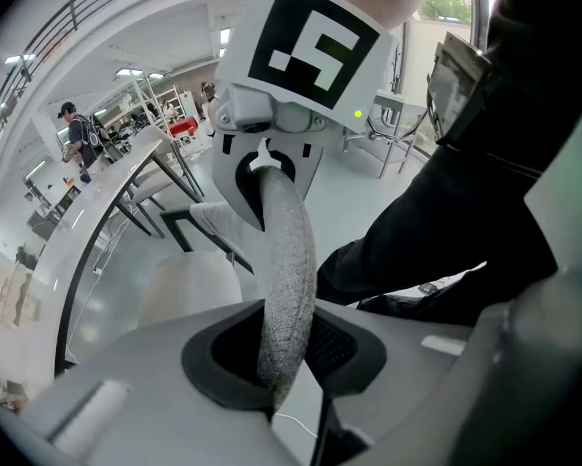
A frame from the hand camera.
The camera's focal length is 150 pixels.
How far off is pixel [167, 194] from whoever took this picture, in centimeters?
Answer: 135.0 centimeters
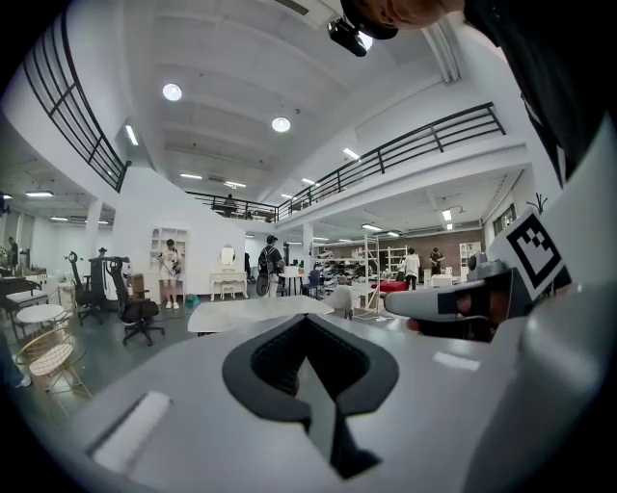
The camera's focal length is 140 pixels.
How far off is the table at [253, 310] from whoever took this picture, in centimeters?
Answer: 111.6 centimeters
